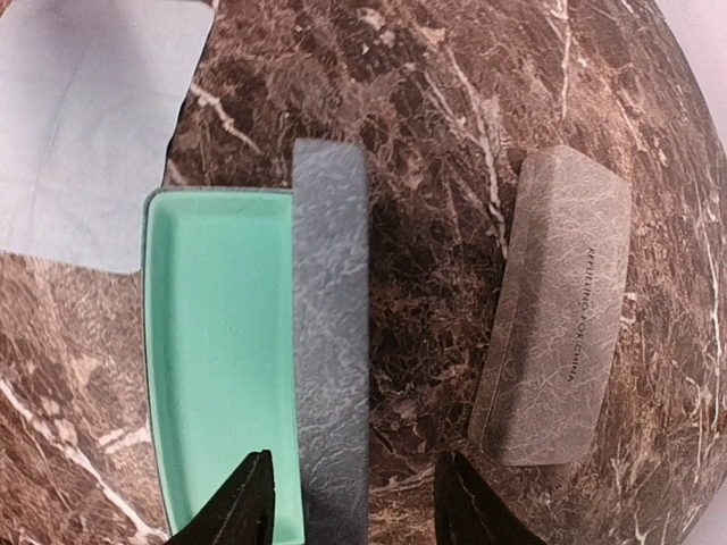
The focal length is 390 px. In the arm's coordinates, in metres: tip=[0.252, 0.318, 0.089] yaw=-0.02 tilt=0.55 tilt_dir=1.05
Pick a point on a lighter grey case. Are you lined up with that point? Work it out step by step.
Lighter grey case: at (541, 392)
Going straight down, the gripper lands at: (354, 470)
Gap right in the picture ≈ 0.101 m
Gap up in the picture ≈ -0.001 m
Picture right, in the arm's axes = (cos(yaw), sin(yaw)) = (cos(-0.02), sin(-0.02)) = (1.000, -0.020)
Picture up, in the arm's axes = (-sin(yaw), cos(yaw)) = (0.020, 1.000)
Move = gap right · picture right + gap up · picture up = 0.101 · (1.000, -0.020) + (-0.001) · (0.020, 1.000) = (0.101, -0.003) m
Goal = tip + move = (0.252, 0.318) + (0.101, -0.003) = (0.353, 0.315) m
Distance to move = √(0.101² + (-0.003)²) = 0.101 m
Lined up (within 0.02 m)? 0.101 ≥ 0.02, so no
